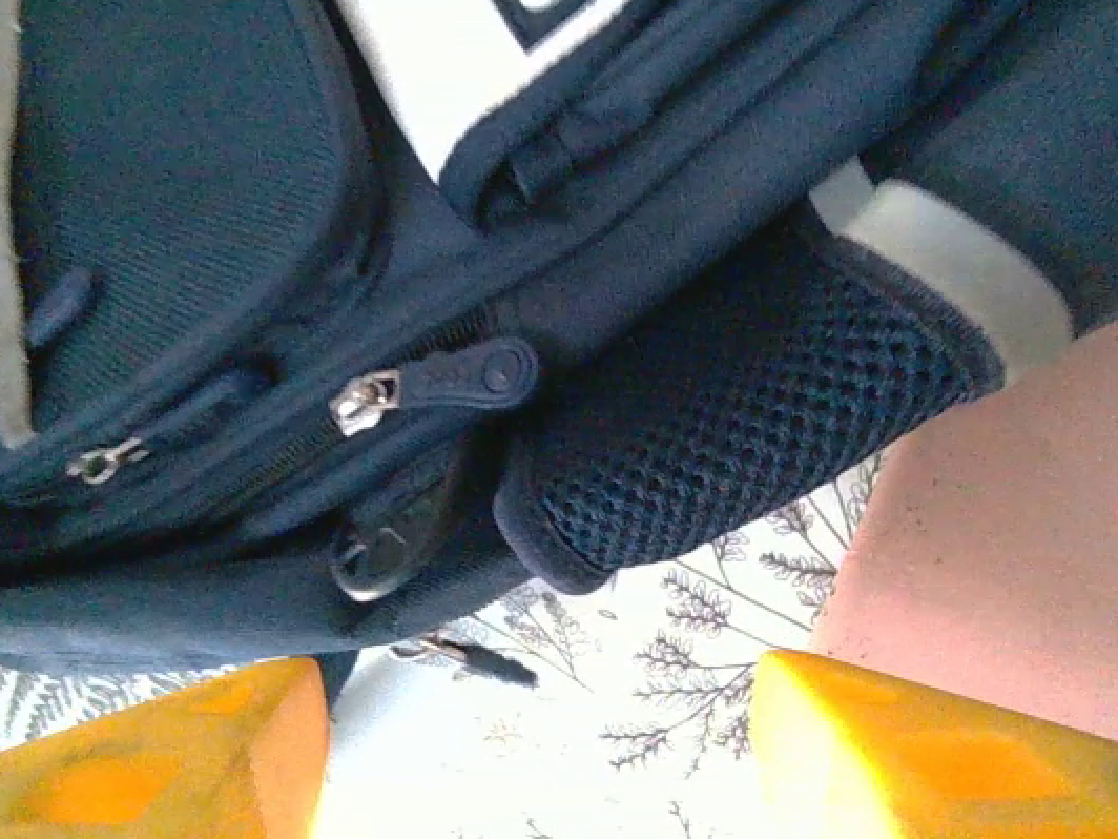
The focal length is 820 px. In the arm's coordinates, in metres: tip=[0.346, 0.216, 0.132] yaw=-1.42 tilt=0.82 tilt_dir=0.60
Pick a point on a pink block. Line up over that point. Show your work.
Pink block: pixel (1049, 554)
Going straight down, the gripper lands at: (739, 653)
Offset right in the image ≈ 0.068 m
Offset up in the image ≈ 0.020 m
Image right, in the arm's axes = (cos(yaw), sin(yaw)) = (cos(-1.42), sin(-1.42)) = (0.150, -0.989)
Image up, in the arm's axes = (-sin(yaw), cos(yaw)) = (0.989, 0.150)
Move = offset right × image right + offset up × image up = 0.068 × (0.150, -0.989) + 0.020 × (0.989, 0.150) = (0.030, -0.064) m
Target = tip + move = (0.346, 0.216) + (0.030, -0.064) = (0.376, 0.152) m
Distance to move = √(0.030² + (-0.064)²) = 0.071 m
Lined up before moving (within 0.02 m)? 0.071 ≥ 0.02, so no
